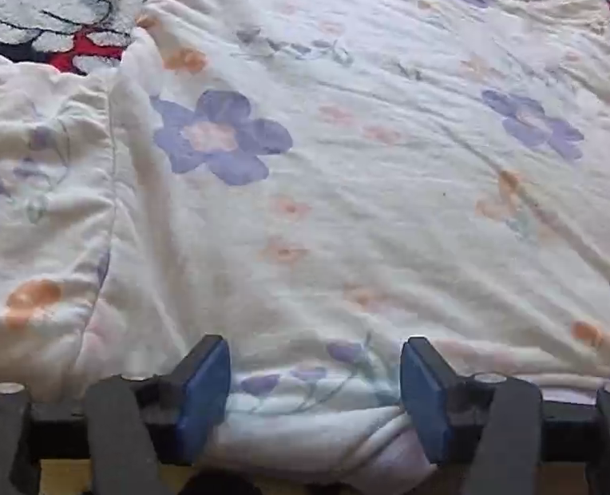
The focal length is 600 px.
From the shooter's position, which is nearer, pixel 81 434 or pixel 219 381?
pixel 81 434

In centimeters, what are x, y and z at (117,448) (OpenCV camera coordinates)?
(-2.6, 2.8, 7.8)

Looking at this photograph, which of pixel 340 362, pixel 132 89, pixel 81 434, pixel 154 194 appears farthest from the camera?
pixel 132 89

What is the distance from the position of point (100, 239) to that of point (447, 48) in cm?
21.2

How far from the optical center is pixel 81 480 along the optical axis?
133 millimetres

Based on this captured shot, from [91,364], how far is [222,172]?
0.080 metres

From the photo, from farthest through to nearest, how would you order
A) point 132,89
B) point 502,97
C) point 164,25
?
point 502,97, point 164,25, point 132,89

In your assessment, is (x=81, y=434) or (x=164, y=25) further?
(x=164, y=25)

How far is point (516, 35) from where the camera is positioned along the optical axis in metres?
0.331

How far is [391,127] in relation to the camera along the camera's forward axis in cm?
22.3

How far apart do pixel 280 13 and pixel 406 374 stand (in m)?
0.203

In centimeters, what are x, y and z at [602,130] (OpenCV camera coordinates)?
(14.9, -5.7, 26.8)

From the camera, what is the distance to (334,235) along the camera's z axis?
6.97 inches

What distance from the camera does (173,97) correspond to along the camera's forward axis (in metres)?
0.207

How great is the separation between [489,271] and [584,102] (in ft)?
0.570

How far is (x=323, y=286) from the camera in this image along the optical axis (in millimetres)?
164

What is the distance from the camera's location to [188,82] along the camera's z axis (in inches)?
8.47

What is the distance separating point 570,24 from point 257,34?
0.801 feet

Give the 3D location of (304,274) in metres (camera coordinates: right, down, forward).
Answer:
(0.000, 0.007, 0.166)

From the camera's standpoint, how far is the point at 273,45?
250mm

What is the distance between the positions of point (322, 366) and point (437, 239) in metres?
0.060

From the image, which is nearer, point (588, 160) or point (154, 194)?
point (154, 194)

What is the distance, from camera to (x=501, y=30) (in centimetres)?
33.1
